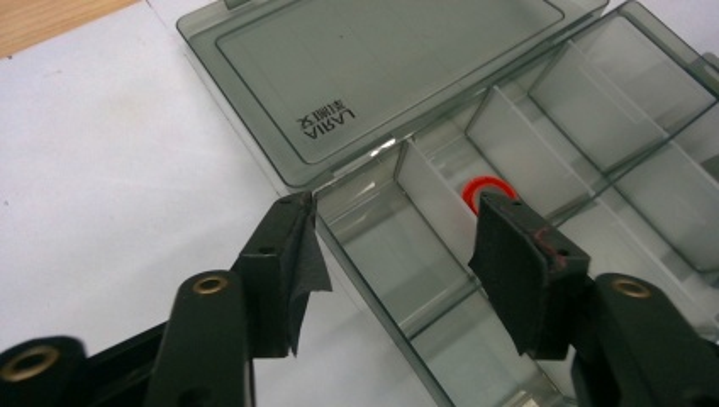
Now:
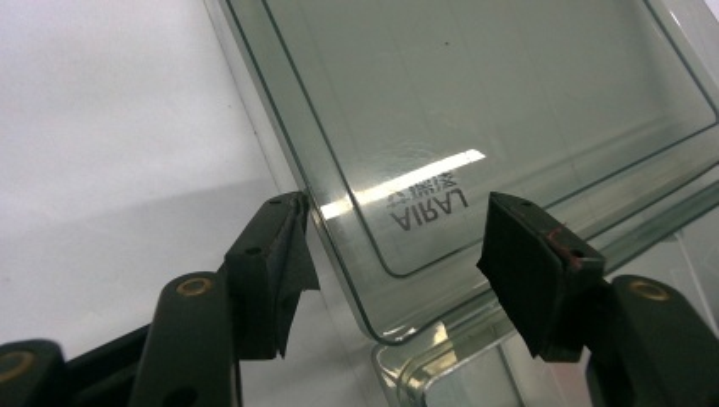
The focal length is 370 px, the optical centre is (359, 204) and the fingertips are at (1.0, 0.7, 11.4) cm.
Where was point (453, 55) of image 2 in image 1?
[347, 41]
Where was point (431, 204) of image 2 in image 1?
[330, 121]
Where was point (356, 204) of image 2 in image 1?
[282, 132]
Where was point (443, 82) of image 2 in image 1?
[338, 56]
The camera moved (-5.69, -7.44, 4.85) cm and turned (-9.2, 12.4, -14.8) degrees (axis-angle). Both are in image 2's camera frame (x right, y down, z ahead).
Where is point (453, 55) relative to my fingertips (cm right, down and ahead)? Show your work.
Match in image 1: (347, 41)
Lens distortion: small
Without the rotation = (347, 41) rotated by (9.2, -12.4, 14.8) degrees = (317, -48)
Parallax in x = 317 − 453 = -136 px
Pixels from centre = 317 − 359 = -42 px
Depth = (focal length × move right − pixels from centre × move ahead) / parallax = (370 × (-5.69) − (-42) × 4.85) / (-136) = (-2105.3 − (-203.7)) / (-136) = -1901.6 / (-136) = 14.0 cm
Right of the camera = (x − centre x) × depth / focal length = (453 − 359) × 14.0 / 370 = 3.6 cm
Down from the camera = (y − centre y) × depth / focal length = (55 − 204) × 14.0 / 370 = -5.6 cm
Offset = (right, down, depth) − fingertips = (3.6, -5.6, 14.0) − (1.0, 0.7, 11.4) = (2.6, -6.3, 2.6) cm
Would closing now pinch that exact spot? no
